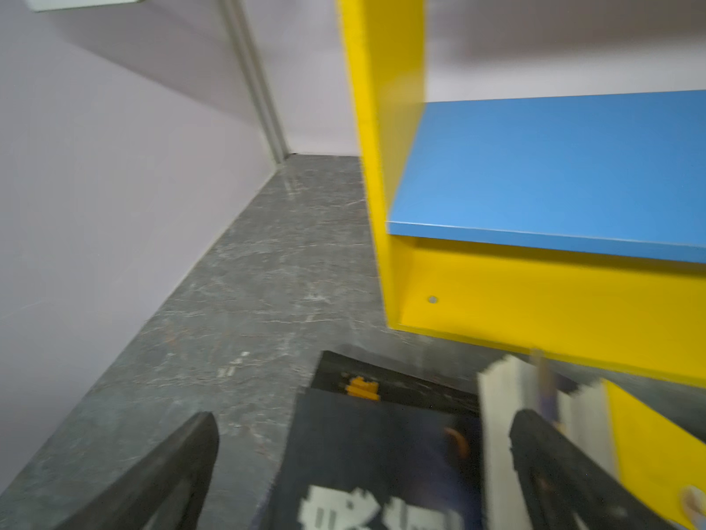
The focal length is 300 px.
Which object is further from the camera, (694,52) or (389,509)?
(694,52)

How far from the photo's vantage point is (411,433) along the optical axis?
0.197 m

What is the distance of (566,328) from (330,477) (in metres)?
0.248

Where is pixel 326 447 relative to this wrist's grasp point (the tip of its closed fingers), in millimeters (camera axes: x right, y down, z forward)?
(-17, 60, 99)

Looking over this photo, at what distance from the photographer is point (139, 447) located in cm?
29.3

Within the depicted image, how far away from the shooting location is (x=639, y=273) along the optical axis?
0.304m

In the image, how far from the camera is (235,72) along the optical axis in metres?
0.541

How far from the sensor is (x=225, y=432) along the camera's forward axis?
28.8 centimetres

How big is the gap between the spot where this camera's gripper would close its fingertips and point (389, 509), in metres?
0.122

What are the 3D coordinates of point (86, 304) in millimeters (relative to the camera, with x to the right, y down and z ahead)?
(-337, 47, 380)

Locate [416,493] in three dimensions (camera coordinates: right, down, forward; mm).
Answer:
(39, 129, 181)

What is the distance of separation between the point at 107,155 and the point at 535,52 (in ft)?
1.976

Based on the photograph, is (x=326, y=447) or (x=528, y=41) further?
(x=528, y=41)

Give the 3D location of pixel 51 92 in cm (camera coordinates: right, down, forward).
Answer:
(-32.6, -17.5, 32.4)

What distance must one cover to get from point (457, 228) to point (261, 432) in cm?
24.5

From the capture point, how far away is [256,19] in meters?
0.515

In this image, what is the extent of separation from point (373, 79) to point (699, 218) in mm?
206

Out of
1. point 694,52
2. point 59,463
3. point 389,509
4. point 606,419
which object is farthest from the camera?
point 694,52

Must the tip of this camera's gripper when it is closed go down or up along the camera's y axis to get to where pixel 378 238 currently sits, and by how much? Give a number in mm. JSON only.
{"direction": "up", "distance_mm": 69}

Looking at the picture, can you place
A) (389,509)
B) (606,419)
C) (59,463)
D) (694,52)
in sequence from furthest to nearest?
(694,52)
(59,463)
(389,509)
(606,419)

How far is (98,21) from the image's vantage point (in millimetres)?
352

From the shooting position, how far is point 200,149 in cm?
49.9

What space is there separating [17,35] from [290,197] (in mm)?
339

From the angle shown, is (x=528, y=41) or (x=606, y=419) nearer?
(x=606, y=419)

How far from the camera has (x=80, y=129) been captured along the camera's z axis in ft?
1.152

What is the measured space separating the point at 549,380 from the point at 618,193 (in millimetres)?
130

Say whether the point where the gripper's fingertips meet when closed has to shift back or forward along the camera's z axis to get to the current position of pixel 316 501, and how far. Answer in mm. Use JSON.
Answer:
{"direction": "forward", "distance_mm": 86}
